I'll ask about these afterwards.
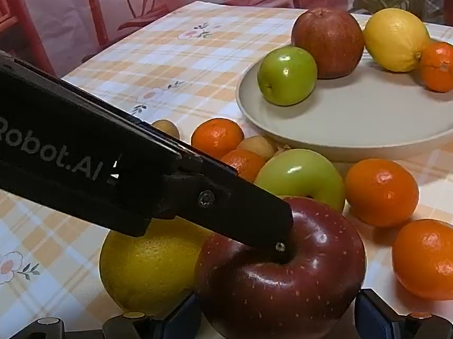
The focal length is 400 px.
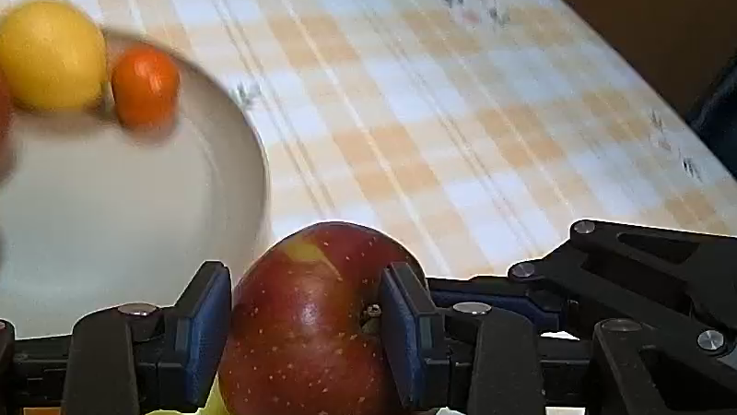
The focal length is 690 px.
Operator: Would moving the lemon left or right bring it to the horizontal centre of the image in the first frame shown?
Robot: Left
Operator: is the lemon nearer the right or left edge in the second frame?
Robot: Left
